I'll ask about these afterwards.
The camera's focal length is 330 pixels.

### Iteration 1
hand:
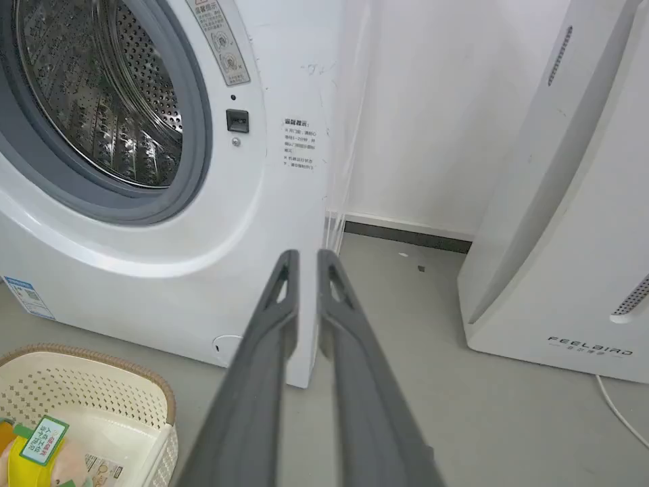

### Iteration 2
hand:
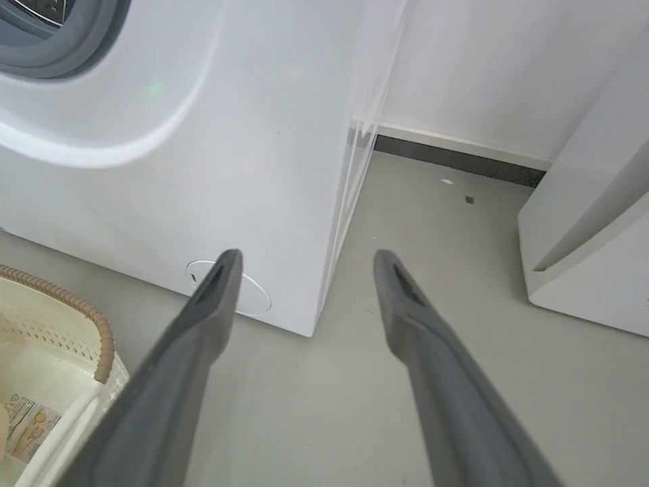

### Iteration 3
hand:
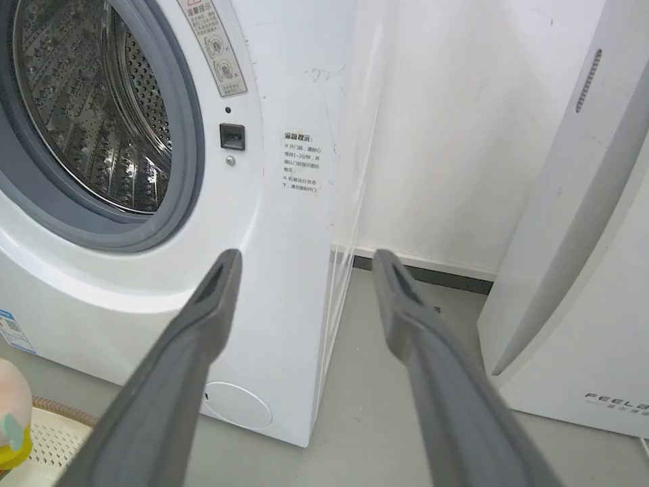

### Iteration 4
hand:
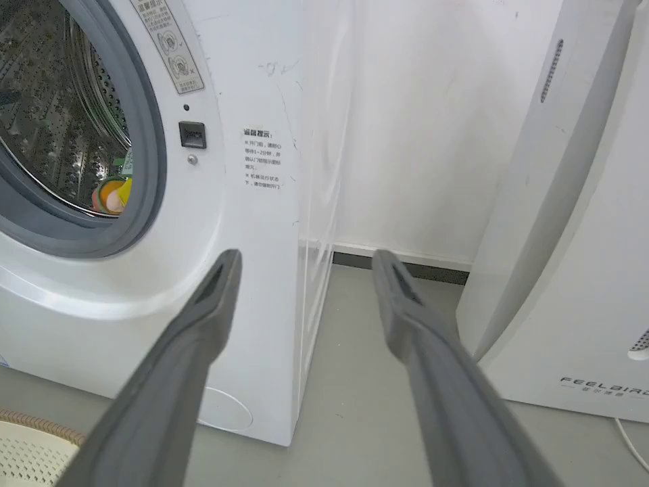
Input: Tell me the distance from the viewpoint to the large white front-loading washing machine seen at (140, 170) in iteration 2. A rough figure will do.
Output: That's 28 cm.
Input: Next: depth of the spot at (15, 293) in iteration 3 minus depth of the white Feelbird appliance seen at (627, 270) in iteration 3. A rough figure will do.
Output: The spot at (15, 293) in iteration 3 is 7 cm farther back.
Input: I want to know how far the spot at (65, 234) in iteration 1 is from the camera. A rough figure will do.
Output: About 49 cm from the camera.
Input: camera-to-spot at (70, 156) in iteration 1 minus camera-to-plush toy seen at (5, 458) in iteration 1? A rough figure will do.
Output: I'd say 11 cm.
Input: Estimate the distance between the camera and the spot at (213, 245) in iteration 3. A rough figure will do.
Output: Estimated at 36 cm.
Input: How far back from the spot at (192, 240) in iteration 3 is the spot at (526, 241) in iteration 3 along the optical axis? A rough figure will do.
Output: Something like 21 cm.
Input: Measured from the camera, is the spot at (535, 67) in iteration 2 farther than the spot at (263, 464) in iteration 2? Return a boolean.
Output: True
